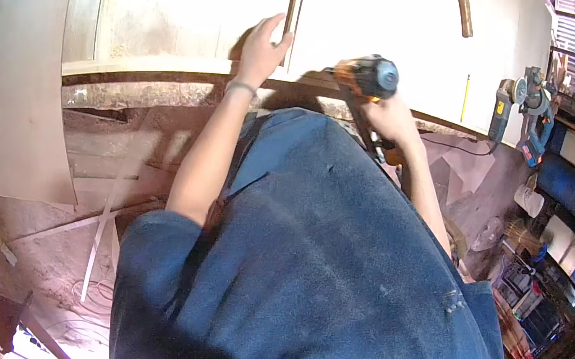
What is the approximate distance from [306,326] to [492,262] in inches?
171.11

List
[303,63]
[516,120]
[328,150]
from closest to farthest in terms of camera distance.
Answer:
[328,150] < [303,63] < [516,120]

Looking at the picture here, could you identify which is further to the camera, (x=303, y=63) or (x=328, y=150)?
(x=303, y=63)

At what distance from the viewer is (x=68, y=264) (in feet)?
4.620

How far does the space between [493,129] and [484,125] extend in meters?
0.053

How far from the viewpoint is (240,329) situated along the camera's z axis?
16.9 cm

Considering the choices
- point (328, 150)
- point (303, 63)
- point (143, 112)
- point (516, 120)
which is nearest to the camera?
point (328, 150)

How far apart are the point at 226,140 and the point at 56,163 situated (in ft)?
1.433

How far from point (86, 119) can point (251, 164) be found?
1267 millimetres

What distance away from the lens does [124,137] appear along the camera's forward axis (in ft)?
3.811

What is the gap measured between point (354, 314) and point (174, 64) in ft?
1.765

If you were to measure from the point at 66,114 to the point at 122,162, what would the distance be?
480mm

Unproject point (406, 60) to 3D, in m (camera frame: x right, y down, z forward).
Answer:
(0.298, -0.297, 0.547)

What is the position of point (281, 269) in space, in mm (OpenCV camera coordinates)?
(-5, 80, 220)

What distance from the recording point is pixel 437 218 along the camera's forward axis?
1.181 ft

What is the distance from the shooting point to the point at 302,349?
0.509 ft

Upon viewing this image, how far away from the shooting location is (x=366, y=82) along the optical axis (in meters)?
0.332

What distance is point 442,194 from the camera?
190.3 cm

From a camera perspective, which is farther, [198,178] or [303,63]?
[303,63]

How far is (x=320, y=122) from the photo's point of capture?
1.261ft

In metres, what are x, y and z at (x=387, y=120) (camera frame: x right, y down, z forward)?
(0.148, -0.088, 0.356)

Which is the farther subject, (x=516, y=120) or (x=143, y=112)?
(x=143, y=112)

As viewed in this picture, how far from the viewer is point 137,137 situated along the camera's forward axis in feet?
3.869
